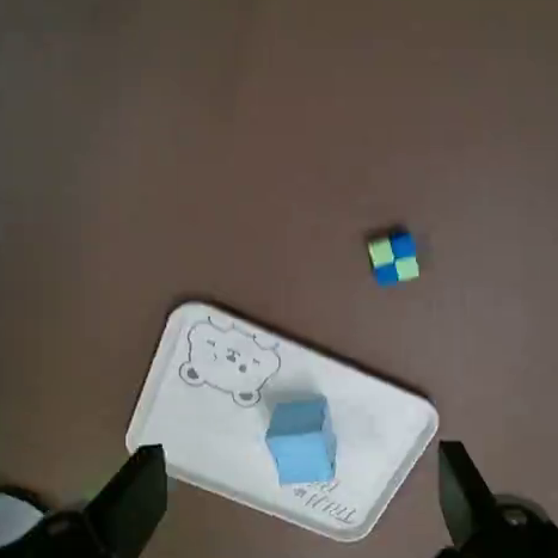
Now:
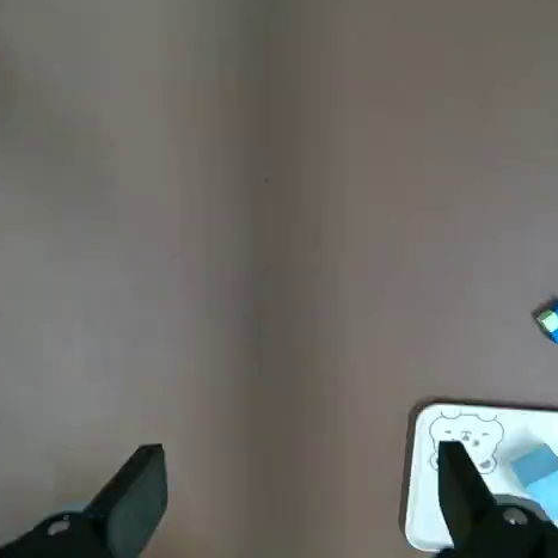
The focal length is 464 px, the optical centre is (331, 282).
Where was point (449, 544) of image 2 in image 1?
[179, 466]
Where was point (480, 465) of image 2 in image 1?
[240, 395]
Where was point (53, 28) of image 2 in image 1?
out of view
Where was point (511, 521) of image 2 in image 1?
on the gripper
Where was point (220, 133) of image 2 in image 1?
out of view
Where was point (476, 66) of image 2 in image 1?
out of view
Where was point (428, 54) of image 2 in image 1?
out of view
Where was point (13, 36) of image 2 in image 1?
out of view
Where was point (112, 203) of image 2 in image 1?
out of view
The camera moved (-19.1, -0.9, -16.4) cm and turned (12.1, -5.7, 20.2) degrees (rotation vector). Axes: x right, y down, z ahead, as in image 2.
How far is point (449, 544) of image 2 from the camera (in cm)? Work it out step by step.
In image 1: (179, 466)
Lens distortion: small
With the camera's turn undone = (179, 466) rotated by (-12.1, 5.7, -20.2) degrees = (310, 624)
Shift in x = 310 - 449 = -139 px
Pixels from centre = 310 - 331 = -21 px
Depth = (focal length * move right - pixels from centre * move ahead) / shift = (464 * (-19.1) - (-21) * (-16.4)) / (-139) = (-8862.4 - 344.4) / (-139) = -9206.8 / (-139) = 66.2 cm
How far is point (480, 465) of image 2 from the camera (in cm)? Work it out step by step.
In image 1: (240, 395)
Lens distortion: small
With the camera's turn undone = (240, 395) rotated by (-12.1, 5.7, -20.2) degrees = (346, 521)
Shift in x = 346 - 480 = -134 px
Pixels from centre = 346 - 331 = 15 px
Depth = (focal length * move right - pixels from centre * move ahead) / shift = (464 * (-19.1) - 15 * (-16.4)) / (-134) = (-8862.4 - (-246)) / (-134) = -8616.4 / (-134) = 64.3 cm
